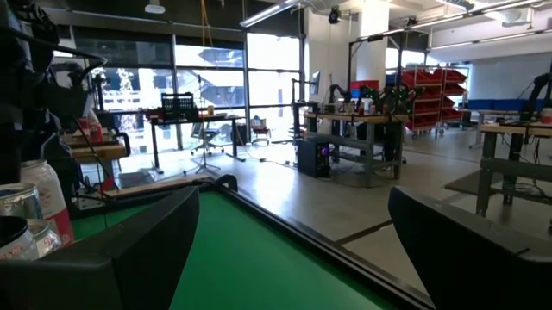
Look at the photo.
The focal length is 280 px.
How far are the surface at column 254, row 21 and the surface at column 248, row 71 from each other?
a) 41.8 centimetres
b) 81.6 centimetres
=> b
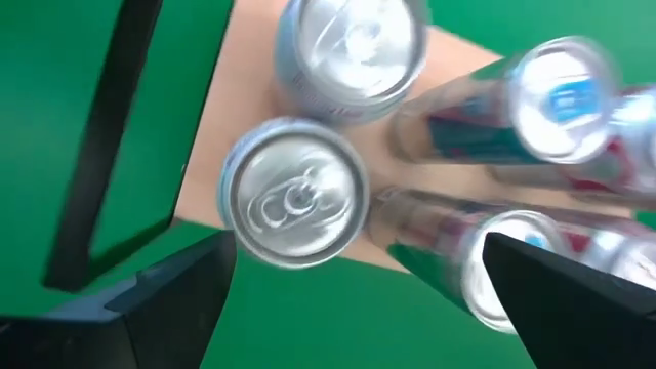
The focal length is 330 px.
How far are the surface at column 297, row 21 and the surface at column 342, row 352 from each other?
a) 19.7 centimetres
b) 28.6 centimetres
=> b
